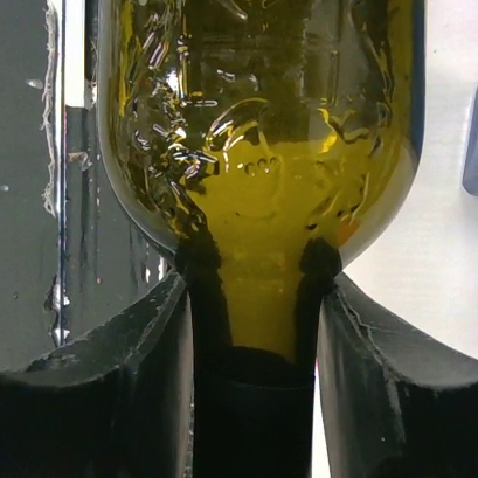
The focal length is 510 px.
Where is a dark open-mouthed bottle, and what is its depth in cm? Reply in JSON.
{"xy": [262, 18], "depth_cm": 9.8}
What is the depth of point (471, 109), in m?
0.252
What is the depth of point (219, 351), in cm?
11.6
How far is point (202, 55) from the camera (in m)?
0.101
